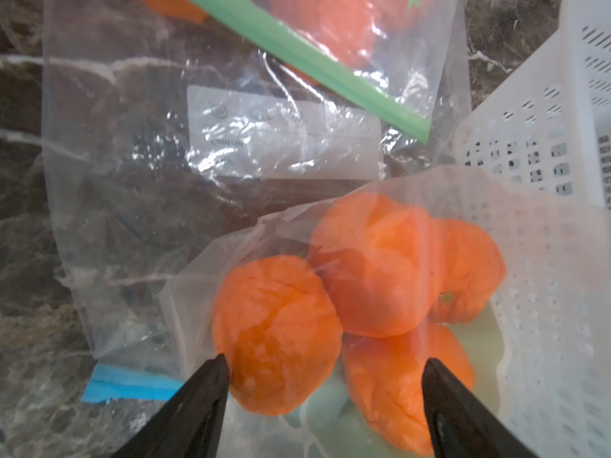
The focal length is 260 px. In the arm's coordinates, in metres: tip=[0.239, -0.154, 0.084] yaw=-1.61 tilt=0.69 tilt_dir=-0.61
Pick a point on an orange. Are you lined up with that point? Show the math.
Orange: pixel (277, 328)
Where the gripper would land if lowered straight down: (310, 361)
Error right in the picture ≈ -0.014 m
Error up in the picture ≈ 0.013 m
Picture right, in the arm's axes = (cos(yaw), sin(yaw)) = (cos(-1.61), sin(-1.61)) = (-0.039, -0.999)
Picture up, in the arm's axes = (-sin(yaw), cos(yaw)) = (0.999, -0.039)
Move = error right · picture right + error up · picture up = -0.014 · (-0.039, -0.999) + 0.013 · (0.999, -0.039) = (0.014, 0.013) m
Goal = tip + move = (0.239, -0.154) + (0.014, 0.013) = (0.253, -0.141) m
Length of the move = √(0.014² + 0.013²) = 0.019 m
Lined up (within 0.02 m)? 0.019 < 0.02, so yes
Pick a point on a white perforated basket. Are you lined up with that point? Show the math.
White perforated basket: pixel (582, 126)
Where the gripper would land if lowered straight down: (310, 361)
Error right in the picture ≈ 0.126 m
Error up in the picture ≈ 0.099 m
Picture right, in the arm's axes = (cos(yaw), sin(yaw)) = (cos(-1.61), sin(-1.61)) = (-0.039, -0.999)
Picture up, in the arm's axes = (-sin(yaw), cos(yaw)) = (0.999, -0.039)
Move = error right · picture right + error up · picture up = 0.126 · (-0.039, -0.999) + 0.099 · (0.999, -0.039) = (0.094, -0.130) m
Goal = tip + move = (0.239, -0.154) + (0.094, -0.130) = (0.333, -0.284) m
Length of the move = √(0.094² + (-0.130)²) = 0.160 m
Lined up (within 0.02 m)? 0.160 ≥ 0.02, so no
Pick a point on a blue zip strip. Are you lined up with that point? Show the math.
Blue zip strip: pixel (114, 382)
Where the gripper would land if lowered straight down: (310, 361)
Error right in the picture ≈ -0.079 m
Error up in the picture ≈ -0.015 m
Picture right, in the arm's axes = (cos(yaw), sin(yaw)) = (cos(-1.61), sin(-1.61)) = (-0.039, -0.999)
Picture up, in the arm's axes = (-sin(yaw), cos(yaw)) = (0.999, -0.039)
Move = error right · picture right + error up · picture up = -0.079 · (-0.039, -0.999) + (-0.015) · (0.999, -0.039) = (-0.012, 0.080) m
Goal = tip + move = (0.239, -0.154) + (-0.012, 0.080) = (0.227, -0.074) m
Length of the move = √((-0.012)² + 0.080²) = 0.081 m
Lined up (within 0.02 m)? 0.081 ≥ 0.02, so no
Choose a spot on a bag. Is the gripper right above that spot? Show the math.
Bag: pixel (592, 263)
Where the gripper would land if lowered straight down: (310, 361)
Error right in the picture ≈ 0.137 m
Error up in the picture ≈ 0.036 m
Picture right, in the arm's axes = (cos(yaw), sin(yaw)) = (cos(-1.61), sin(-1.61)) = (-0.039, -0.999)
Picture up, in the arm's axes = (-sin(yaw), cos(yaw)) = (0.999, -0.039)
Move = error right · picture right + error up · picture up = 0.137 · (-0.039, -0.999) + 0.036 · (0.999, -0.039) = (0.031, -0.138) m
Goal = tip + move = (0.239, -0.154) + (0.031, -0.138) = (0.270, -0.292) m
Length of the move = √(0.031² + (-0.138)²) = 0.141 m
Lined up (within 0.02 m)? 0.141 ≥ 0.02, so no
